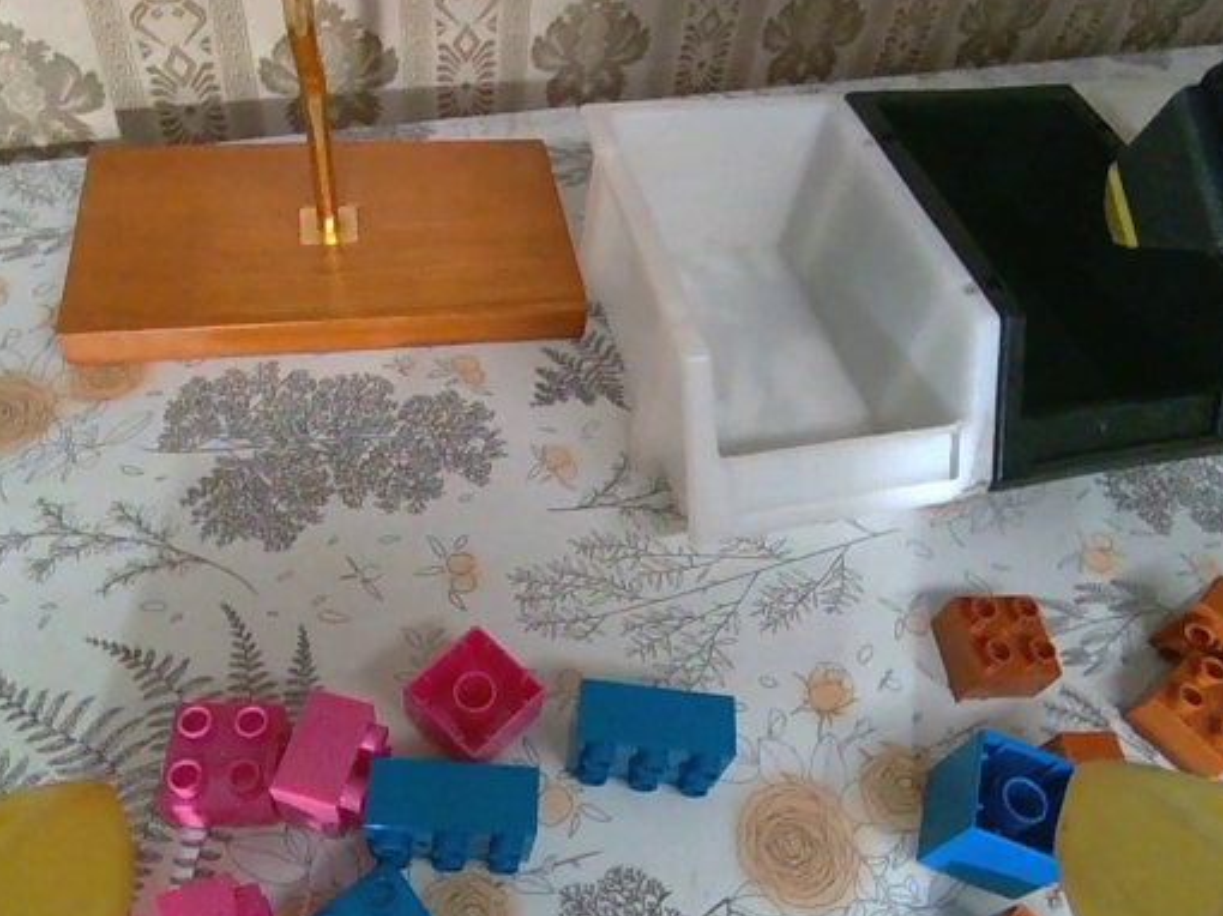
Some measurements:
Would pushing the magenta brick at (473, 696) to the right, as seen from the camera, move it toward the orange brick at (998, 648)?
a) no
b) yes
b
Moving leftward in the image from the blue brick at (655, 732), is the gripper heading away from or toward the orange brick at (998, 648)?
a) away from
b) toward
a
